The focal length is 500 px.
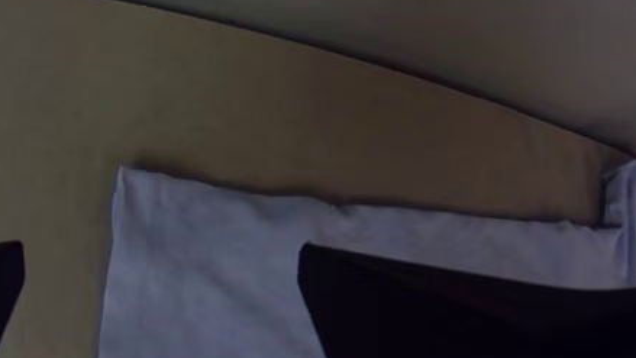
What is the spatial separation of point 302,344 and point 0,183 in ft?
0.583

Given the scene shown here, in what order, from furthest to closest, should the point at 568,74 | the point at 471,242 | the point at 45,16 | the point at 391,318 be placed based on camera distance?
the point at 568,74, the point at 471,242, the point at 45,16, the point at 391,318

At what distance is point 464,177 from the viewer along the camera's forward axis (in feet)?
1.204

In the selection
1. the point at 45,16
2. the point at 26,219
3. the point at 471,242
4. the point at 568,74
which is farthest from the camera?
the point at 568,74

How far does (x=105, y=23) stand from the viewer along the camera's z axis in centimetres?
27.0

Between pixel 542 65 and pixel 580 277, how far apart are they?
182 mm

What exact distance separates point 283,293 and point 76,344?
11.0cm

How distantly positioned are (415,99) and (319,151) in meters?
0.104

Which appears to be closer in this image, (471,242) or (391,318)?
(391,318)

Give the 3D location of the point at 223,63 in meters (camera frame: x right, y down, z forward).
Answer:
(-0.057, -0.071, 0.299)

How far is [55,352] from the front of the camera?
0.198m

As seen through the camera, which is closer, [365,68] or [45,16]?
[45,16]

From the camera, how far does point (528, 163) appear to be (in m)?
0.417

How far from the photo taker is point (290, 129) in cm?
30.5

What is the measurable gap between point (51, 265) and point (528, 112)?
16.57 inches

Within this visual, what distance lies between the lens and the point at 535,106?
1.462 ft

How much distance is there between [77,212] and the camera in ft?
0.743

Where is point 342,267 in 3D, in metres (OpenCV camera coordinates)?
(0.005, 0.017, 0.097)

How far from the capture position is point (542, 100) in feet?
1.434

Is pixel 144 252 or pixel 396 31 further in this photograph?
pixel 396 31

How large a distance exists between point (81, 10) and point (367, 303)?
0.861 feet

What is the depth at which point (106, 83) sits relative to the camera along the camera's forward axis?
258mm

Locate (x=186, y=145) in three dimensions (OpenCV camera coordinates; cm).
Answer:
(-7.2, -1.8, 26.8)
